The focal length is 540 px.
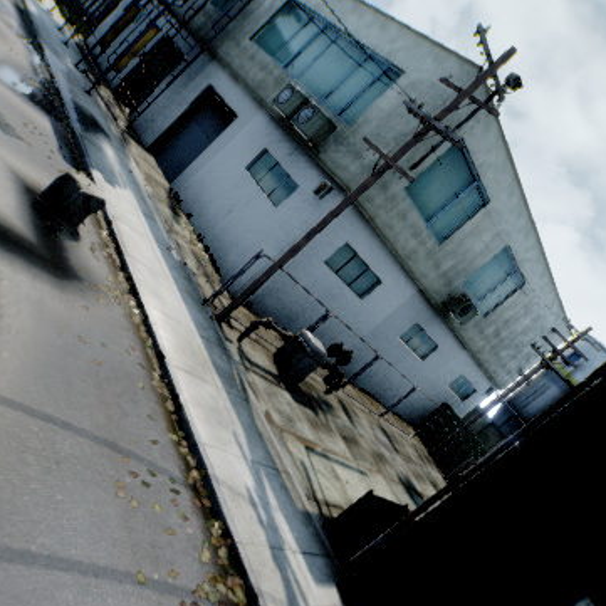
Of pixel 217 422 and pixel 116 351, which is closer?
pixel 116 351

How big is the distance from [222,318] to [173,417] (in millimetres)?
5552

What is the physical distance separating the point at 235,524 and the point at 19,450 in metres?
3.34

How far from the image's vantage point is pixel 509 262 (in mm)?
22877

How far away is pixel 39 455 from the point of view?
20.1 ft

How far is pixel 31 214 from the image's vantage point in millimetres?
10590

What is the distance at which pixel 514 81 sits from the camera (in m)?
16.1

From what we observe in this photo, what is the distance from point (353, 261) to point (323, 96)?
584cm

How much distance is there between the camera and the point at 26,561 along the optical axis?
4.98 m

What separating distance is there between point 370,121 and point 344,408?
9.69m

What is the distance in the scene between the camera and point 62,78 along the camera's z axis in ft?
68.6

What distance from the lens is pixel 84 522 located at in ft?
19.3

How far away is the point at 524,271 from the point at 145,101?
19.2 metres

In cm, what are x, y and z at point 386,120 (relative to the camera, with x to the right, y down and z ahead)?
(258, -553, 1663)

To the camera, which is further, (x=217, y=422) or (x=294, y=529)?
(x=217, y=422)

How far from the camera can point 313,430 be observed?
14.2 m

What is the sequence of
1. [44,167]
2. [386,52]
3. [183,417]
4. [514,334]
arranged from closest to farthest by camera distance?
[183,417]
[44,167]
[386,52]
[514,334]

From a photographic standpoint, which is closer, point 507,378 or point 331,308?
point 331,308

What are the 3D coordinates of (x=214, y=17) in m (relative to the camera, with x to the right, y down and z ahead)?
(-4.08, -13.17, 25.89)

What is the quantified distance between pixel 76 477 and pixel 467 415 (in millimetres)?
31103

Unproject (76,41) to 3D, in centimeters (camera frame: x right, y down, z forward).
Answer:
(-1237, -1427, 3075)

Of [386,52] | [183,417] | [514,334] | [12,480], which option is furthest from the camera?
[514,334]

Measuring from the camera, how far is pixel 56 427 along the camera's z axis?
6.69 meters
